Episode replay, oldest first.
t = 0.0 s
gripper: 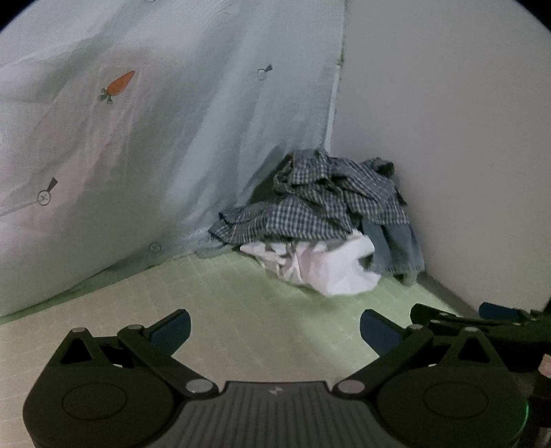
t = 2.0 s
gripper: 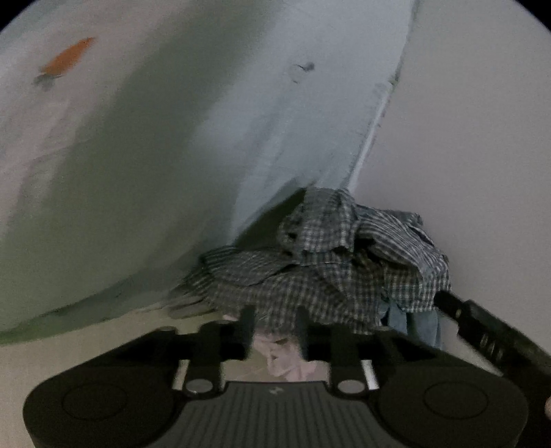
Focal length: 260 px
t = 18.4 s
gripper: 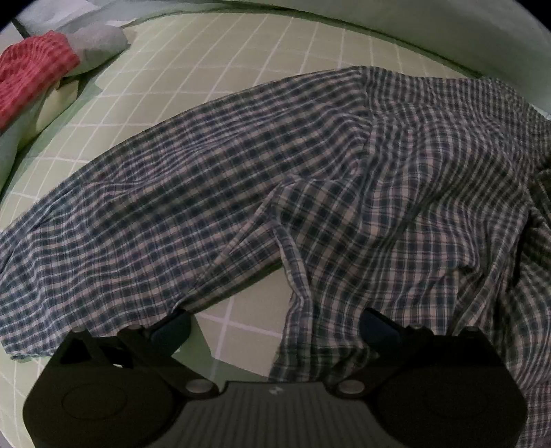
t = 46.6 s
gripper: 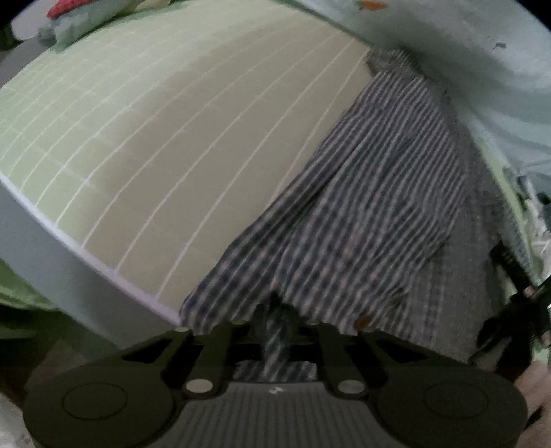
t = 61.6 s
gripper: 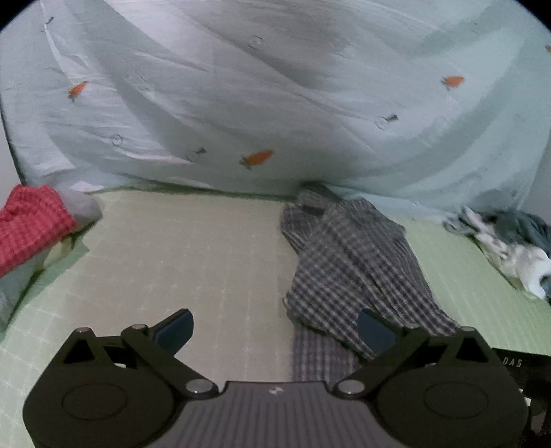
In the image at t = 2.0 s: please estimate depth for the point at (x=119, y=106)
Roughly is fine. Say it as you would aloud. twenty-two centimetres
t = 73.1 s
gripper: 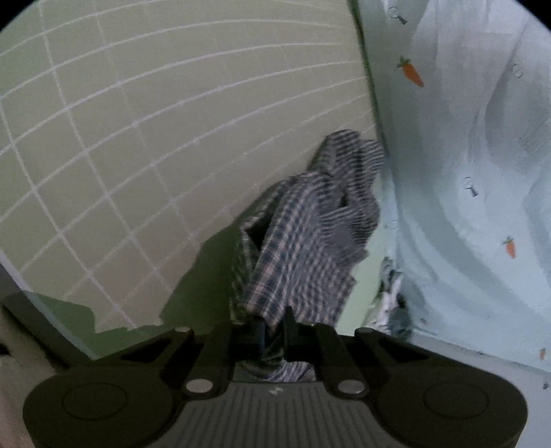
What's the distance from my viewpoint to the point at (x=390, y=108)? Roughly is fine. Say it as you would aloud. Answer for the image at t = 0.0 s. fifty-two centimetres
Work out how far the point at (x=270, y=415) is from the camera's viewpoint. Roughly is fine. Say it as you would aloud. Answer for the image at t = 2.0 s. five centimetres
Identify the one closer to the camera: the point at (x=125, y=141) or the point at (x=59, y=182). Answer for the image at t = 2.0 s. the point at (x=59, y=182)
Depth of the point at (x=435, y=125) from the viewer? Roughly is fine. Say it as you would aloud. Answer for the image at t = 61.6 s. forty-four centimetres
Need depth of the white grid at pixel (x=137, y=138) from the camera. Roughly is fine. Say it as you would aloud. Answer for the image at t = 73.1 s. sixteen centimetres
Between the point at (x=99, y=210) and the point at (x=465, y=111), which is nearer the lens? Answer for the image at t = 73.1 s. the point at (x=99, y=210)
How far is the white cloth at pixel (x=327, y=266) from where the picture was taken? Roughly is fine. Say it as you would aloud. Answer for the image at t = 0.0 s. forty-four centimetres
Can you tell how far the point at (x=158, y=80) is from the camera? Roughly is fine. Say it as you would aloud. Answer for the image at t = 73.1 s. sixteen centimetres
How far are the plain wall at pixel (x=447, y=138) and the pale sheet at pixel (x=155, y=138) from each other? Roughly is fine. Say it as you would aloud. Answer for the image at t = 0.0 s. fifty-nine centimetres
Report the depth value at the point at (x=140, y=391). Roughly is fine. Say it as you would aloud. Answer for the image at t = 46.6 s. five centimetres
